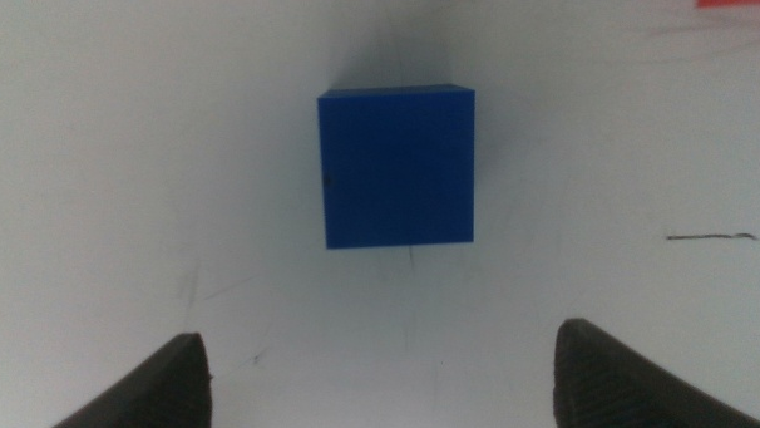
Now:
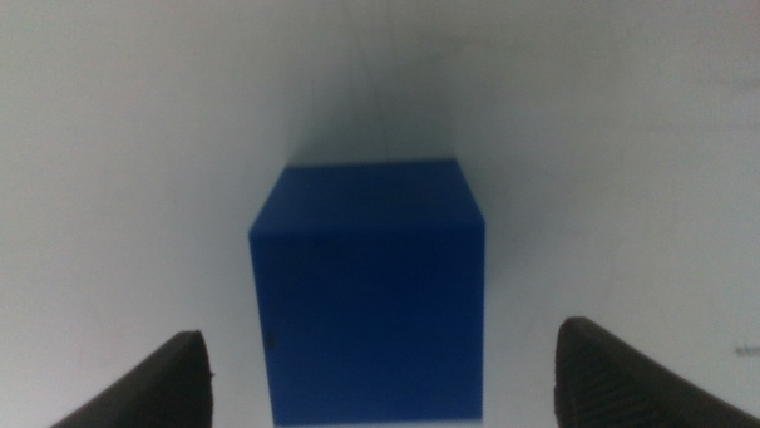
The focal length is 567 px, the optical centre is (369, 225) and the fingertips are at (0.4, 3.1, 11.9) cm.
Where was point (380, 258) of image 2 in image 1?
[403, 118]
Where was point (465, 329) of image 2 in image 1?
[461, 173]
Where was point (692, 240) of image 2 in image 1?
[627, 145]
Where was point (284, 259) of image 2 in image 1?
[339, 118]
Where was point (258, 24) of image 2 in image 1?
out of view
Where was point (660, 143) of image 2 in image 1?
[598, 72]
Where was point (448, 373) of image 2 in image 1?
[449, 205]
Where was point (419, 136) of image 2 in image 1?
[425, 67]
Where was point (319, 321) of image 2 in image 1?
[361, 164]
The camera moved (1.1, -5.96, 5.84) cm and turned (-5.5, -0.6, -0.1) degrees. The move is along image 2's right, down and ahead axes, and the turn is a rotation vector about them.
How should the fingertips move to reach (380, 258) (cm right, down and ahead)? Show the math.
Same point in image 1: (403, 118)
Lens distortion: small
Corrected for the turn = (403, 118) rotated by (5.5, 0.6, 0.1) degrees = (410, 60)
Shift in y = 60 - 258 = -198 px
Pixels from centre = 60 - 225 = -165 px
Depth = (focal length * move down - pixels from centre * move ahead) / shift = (567 * (-5.96) - (-165) * 5.84) / (-198) = (-3379.32 - (-963.6)) / (-198) = -2415.72 / (-198) = 12.2 cm
Right of the camera = (x - centre x) * depth / focal length = (380 - 369) * 12.2 / 567 = 0.2 cm
Down from the camera = (y - centre y) * depth / focal length = (258 - 225) * 12.2 / 567 = 0.7 cm
From the fingertips = (right, down, depth) - fingertips = (0.2, 0.7, 12.2) - (0.4, 3.1, 11.9) = (-0.2, -2.4, 0.3) cm
Between the fingers? no
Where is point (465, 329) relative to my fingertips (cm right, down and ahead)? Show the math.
Same point in image 1: (461, 173)
Lens distortion: small
Corrected for the turn = (461, 173) rotated by (5.5, 0.6, 0.1) degrees = (469, 117)
Shift in y = 117 - 329 = -212 px
Pixels from centre = 117 - 225 = -108 px
Depth = (focal length * move down - pixels from centre * move ahead) / shift = (567 * (-5.96) - (-108) * 5.84) / (-212) = (-3379.32 - (-630.72)) / (-212) = -2748.6 / (-212) = 13.0 cm
Right of the camera = (x - centre x) * depth / focal length = (465 - 369) * 13.0 / 567 = 2.2 cm
Down from the camera = (y - centre y) * depth / focal length = (329 - 225) * 13.0 / 567 = 2.4 cm
From the fingertips = (right, down, depth) - fingertips = (2.2, 2.4, 13.0) - (0.4, 3.1, 11.9) = (1.8, -0.7, 1.1) cm
Between the fingers? maybe
